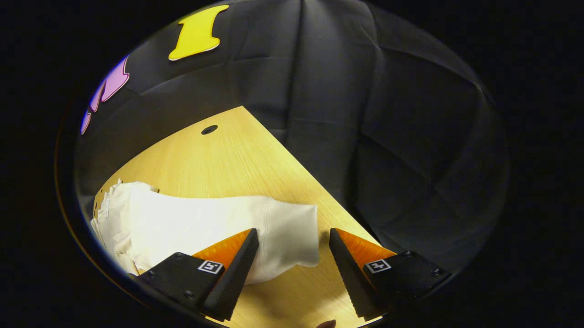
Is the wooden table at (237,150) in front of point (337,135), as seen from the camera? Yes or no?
yes
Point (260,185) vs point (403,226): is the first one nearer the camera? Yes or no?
yes
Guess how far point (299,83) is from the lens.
41.0 cm
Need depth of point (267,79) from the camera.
44.0 cm
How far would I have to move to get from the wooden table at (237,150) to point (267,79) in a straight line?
37.7 cm
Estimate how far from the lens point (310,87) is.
40.5 cm
